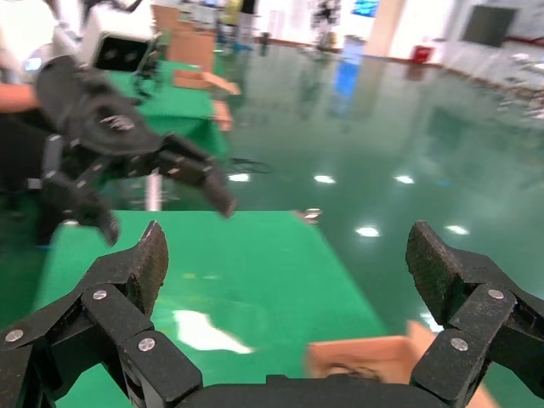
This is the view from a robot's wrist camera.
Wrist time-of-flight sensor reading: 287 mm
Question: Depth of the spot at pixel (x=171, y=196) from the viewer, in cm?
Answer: The range from the camera to the spot at pixel (x=171, y=196) is 224.4 cm.

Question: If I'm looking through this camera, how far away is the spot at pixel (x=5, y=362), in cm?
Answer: The z-distance from the camera to the spot at pixel (x=5, y=362) is 7.6 cm.

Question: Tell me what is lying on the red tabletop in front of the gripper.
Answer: The tabletop is green, with a whitish shiny patch on it.

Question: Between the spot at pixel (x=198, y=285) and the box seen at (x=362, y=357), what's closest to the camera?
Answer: Comparing how far the spot at pixel (x=198, y=285) and the box seen at (x=362, y=357) are from the camera, the nearer is the box seen at (x=362, y=357).

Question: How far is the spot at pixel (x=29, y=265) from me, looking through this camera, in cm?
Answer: Relative to the camera, the spot at pixel (x=29, y=265) sits at a depth of 156.3 cm.

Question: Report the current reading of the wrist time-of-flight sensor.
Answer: 287 mm

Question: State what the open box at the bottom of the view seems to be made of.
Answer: It seems to be made of cardboard.

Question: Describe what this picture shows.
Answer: A black two-fingered gripper is held open over a green-covered table with an open cardboard box near it, while another dark robotic arm or gripper and a large room with a shiny green floor appear behind.

